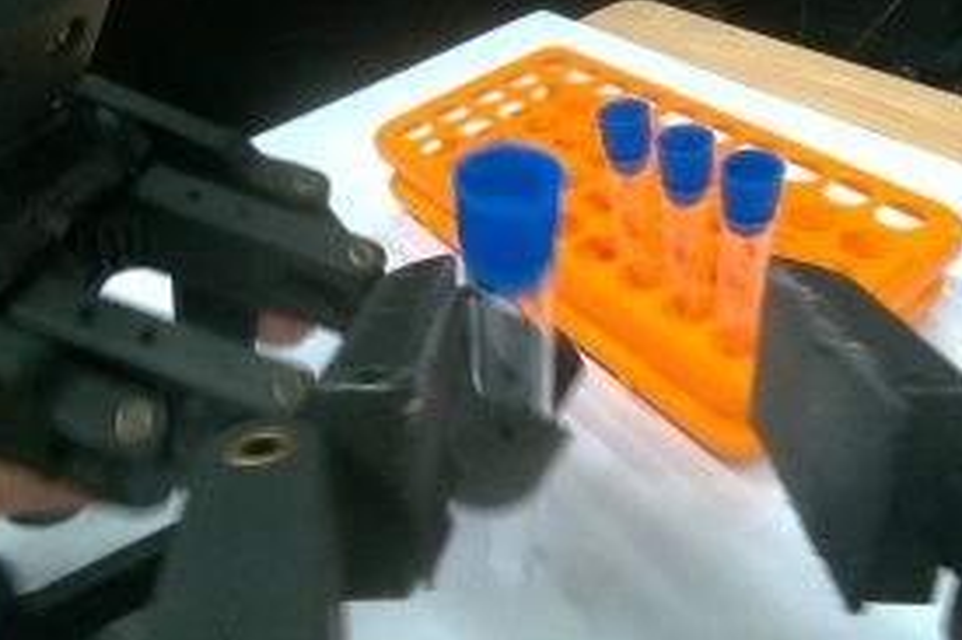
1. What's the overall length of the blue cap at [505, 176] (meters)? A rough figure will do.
0.02 m.
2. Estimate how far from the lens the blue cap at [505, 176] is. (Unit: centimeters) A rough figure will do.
11 cm.
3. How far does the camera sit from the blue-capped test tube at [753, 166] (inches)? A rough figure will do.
8 in.
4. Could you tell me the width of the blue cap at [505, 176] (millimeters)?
14 mm.
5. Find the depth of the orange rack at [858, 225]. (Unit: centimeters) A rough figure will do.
28 cm.
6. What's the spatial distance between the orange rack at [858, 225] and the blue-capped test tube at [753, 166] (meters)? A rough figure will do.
0.10 m.
